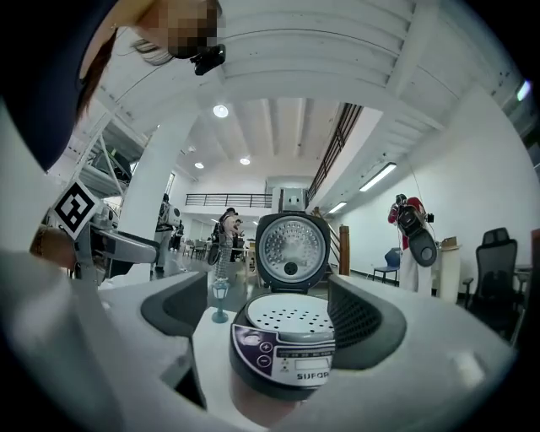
What's the camera depth reading for the surface at (x=364, y=211)? [metres]
3.22 m
Camera-wise, the surface at (x=337, y=288) or the surface at (x=298, y=227), which is closer?
the surface at (x=337, y=288)
What's the camera depth reading for the surface at (x=222, y=294)? [metres]
0.45 m
